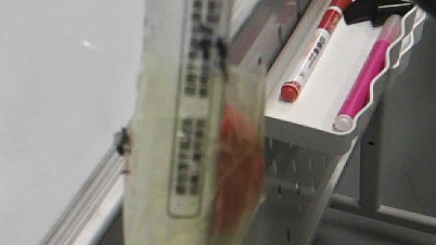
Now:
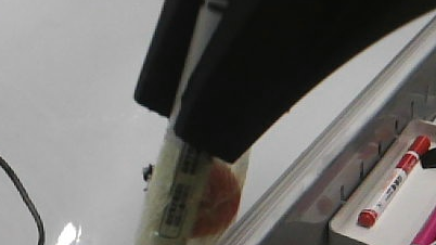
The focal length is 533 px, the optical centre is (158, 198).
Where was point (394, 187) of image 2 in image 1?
[316, 51]
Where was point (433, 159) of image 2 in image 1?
[357, 13]
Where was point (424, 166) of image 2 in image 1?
[348, 22]
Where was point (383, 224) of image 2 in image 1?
[307, 97]
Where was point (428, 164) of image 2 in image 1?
[353, 19]
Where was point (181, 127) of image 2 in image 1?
moved
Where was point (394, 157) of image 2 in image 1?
[315, 16]
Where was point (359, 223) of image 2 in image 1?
[282, 99]
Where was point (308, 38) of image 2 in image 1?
moved
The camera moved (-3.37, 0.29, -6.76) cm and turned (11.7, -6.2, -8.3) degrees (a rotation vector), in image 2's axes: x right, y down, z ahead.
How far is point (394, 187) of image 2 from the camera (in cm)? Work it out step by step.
In image 1: (316, 51)
Lens distortion: small
Corrected for the turn = (316, 51) rotated by (-11.7, 6.2, 8.3) degrees = (387, 188)
Parallax in x = 387 − 394 = -7 px, too small to triangulate
Depth by eye ≈ 53.7 cm
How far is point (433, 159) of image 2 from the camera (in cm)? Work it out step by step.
In image 1: (357, 13)
Lens distortion: small
Corrected for the turn = (357, 13) rotated by (-11.7, 6.2, 8.3) degrees = (433, 157)
Parallax in y = 157 − 159 = -2 px, too small to triangulate
Depth by eye ≈ 57.1 cm
